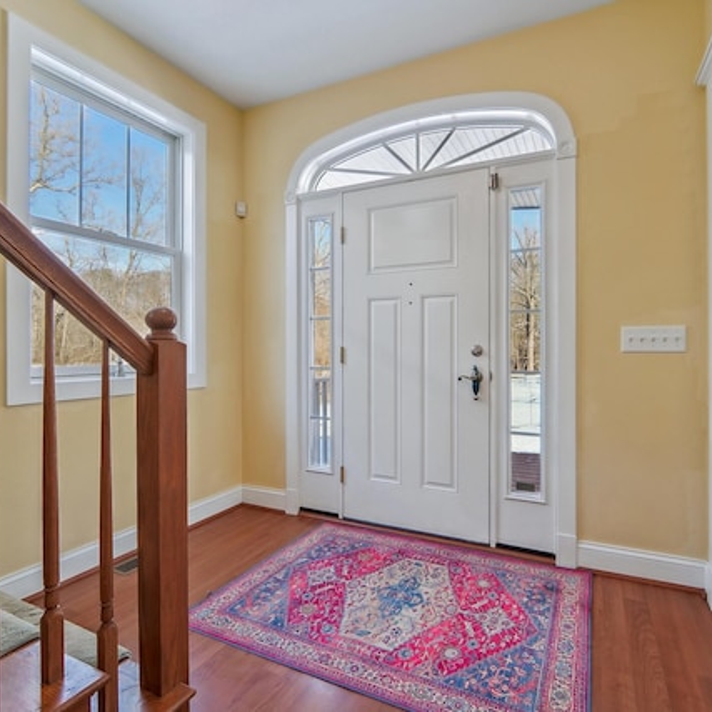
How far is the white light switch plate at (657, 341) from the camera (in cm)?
211.5
